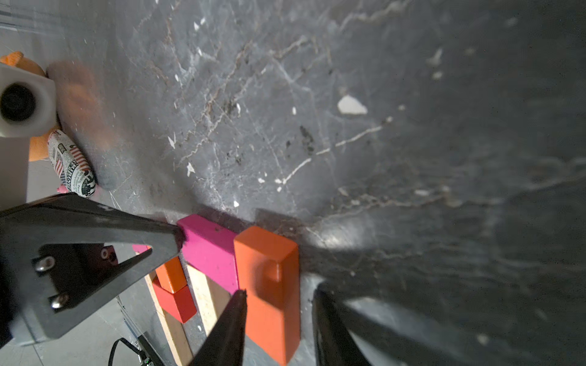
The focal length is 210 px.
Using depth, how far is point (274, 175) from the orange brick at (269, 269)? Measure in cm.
Looks like 3.9 centimeters.
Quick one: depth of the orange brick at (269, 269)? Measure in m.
0.091 meters.
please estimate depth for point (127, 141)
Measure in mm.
Looks like 202 millimeters.
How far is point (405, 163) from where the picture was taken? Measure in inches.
I'd estimate 2.5 inches.
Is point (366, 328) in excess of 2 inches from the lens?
yes
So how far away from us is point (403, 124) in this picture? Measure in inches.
About 2.4 inches from the camera.
